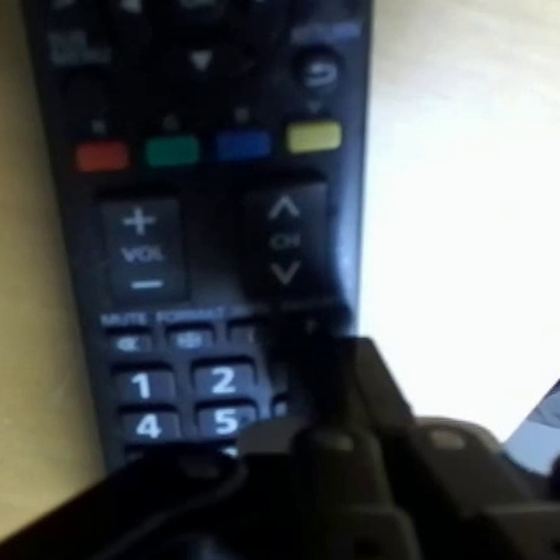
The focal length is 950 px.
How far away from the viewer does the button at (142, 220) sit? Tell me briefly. The range from the camera to the button at (142, 220) is 16 cm.
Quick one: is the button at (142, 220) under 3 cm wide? yep
